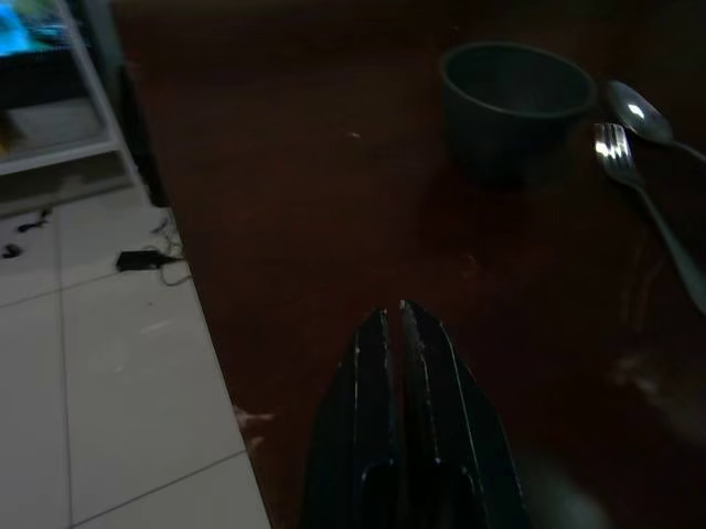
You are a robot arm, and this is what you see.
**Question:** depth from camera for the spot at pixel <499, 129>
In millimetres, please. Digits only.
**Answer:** 279

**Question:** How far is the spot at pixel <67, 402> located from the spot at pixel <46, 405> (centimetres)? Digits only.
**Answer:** 4

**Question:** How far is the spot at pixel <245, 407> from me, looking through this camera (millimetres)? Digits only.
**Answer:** 212

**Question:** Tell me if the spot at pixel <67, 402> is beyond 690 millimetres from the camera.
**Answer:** yes

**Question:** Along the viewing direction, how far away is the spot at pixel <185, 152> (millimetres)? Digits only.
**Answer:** 339

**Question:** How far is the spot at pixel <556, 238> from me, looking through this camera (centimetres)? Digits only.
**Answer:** 30

